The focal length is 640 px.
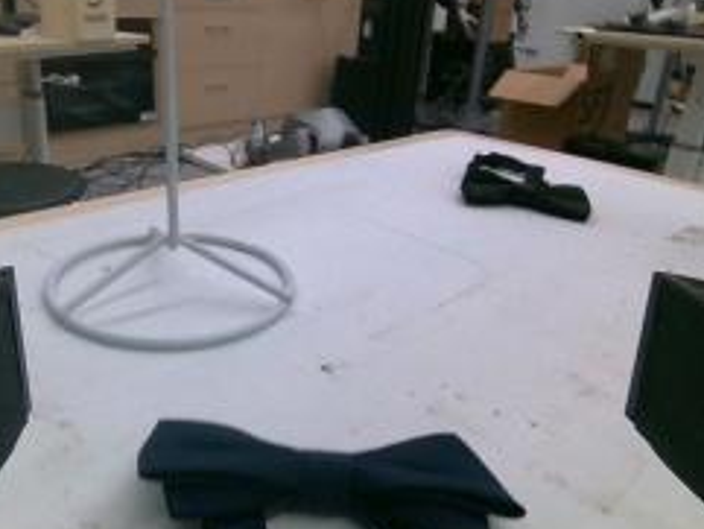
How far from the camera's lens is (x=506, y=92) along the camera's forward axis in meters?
2.32

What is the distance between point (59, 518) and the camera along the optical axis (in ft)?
0.63

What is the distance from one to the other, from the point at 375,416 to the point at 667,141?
12.015 feet

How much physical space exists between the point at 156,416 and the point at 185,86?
283.9cm

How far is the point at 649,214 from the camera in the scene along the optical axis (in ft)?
1.81

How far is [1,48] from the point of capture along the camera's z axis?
1.26 metres

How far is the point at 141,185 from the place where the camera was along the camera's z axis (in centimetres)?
241.2

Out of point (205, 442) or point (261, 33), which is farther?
point (261, 33)

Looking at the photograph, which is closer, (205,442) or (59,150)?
(205,442)

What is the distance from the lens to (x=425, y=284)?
1.254 feet

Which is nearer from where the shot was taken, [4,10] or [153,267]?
[153,267]

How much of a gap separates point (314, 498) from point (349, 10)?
139.22 inches

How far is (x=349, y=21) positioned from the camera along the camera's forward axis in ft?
11.34

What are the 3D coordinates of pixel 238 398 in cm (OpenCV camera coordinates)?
(-4.8, 5.6, 26.1)

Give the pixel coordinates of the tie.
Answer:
(331, 483)

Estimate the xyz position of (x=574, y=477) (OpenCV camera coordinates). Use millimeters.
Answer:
(79, 78, 244)

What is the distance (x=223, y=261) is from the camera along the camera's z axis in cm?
33.5

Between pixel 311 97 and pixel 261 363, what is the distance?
10.815 ft
